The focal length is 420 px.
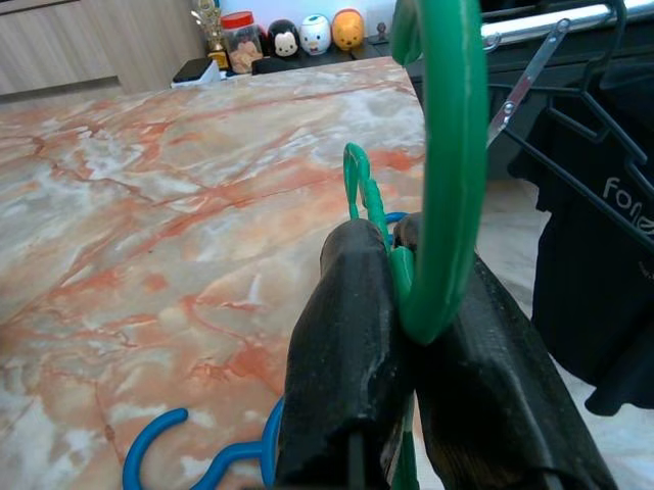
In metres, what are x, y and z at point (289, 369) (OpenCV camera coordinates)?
(-0.006, 0.020, 0.061)

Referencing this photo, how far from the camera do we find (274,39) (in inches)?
49.45

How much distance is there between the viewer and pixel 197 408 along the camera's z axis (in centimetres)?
24.6

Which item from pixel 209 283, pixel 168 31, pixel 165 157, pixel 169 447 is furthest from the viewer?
pixel 168 31

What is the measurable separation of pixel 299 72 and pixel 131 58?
469 millimetres

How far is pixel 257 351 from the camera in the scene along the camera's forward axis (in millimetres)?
272

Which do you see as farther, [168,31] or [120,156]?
[168,31]

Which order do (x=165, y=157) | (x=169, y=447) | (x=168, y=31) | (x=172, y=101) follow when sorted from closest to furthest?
(x=169, y=447), (x=165, y=157), (x=172, y=101), (x=168, y=31)

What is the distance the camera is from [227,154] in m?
0.509

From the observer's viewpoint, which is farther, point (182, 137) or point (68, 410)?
point (182, 137)

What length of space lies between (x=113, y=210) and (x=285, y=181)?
191 mm

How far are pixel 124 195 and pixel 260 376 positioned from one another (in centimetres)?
31.4

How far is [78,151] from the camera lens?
0.592m

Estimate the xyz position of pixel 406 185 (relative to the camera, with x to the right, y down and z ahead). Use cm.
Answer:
(7.3, -4.9, 39.6)

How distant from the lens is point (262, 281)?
32.3cm

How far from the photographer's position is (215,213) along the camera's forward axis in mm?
409

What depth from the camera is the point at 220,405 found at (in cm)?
24.5

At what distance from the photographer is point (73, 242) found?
40.9 cm

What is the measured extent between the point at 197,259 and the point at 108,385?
12.2cm

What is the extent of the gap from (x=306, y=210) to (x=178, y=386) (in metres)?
0.191

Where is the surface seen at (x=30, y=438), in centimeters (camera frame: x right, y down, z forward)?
(-18.3, 12.4, 24.7)

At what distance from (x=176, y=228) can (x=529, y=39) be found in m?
0.382
